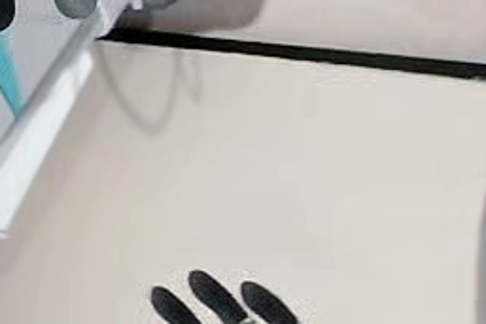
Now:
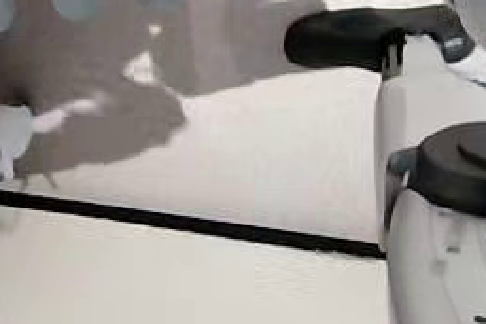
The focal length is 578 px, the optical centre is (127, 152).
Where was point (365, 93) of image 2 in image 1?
out of view
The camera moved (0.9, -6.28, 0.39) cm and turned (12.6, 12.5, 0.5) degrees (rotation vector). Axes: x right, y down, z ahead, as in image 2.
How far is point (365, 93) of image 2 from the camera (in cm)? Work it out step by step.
In image 1: out of view, so can't triangulate
Depth ≈ 83.4 cm
